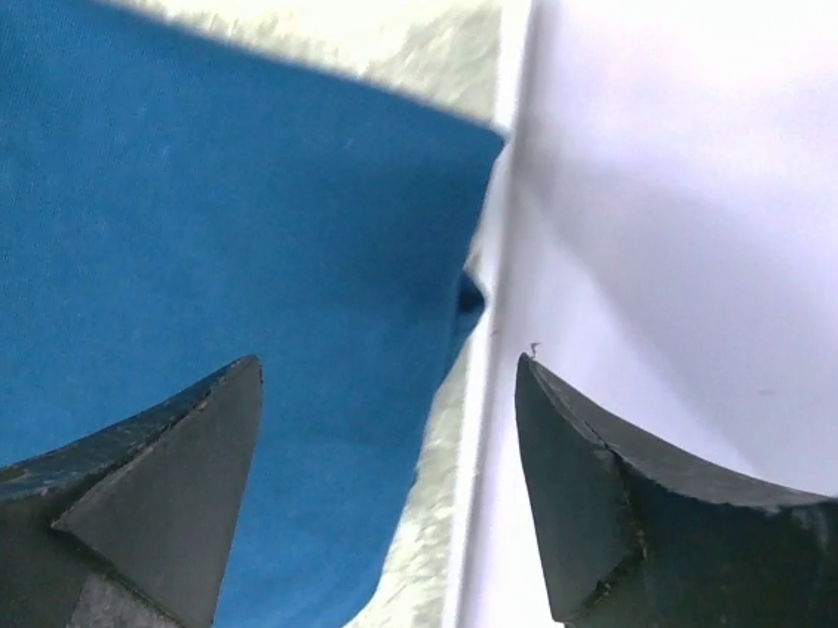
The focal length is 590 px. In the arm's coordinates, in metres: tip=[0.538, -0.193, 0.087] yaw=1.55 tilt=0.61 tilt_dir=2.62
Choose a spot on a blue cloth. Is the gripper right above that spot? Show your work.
Blue cloth: pixel (159, 204)
Going straight down, the gripper lands at: (337, 294)
Error right in the image ≈ -0.054 m
Error up in the image ≈ 0.035 m
Image right, in the arm's axes = (cos(yaw), sin(yaw)) = (cos(1.55), sin(1.55)) = (0.021, 1.000)
Image up, in the arm's axes = (-sin(yaw), cos(yaw)) = (-1.000, 0.021)
Move = error right × image right + error up × image up = -0.054 × (0.021, 1.000) + 0.035 × (-1.000, 0.021) = (-0.036, -0.053) m
Target = tip + move = (0.538, -0.193) + (-0.036, -0.053) = (0.502, -0.246) m
Length of the move = √((-0.036)² + (-0.053)²) = 0.064 m
Lined up (within 0.02 m)? 0.064 ≥ 0.02, so no
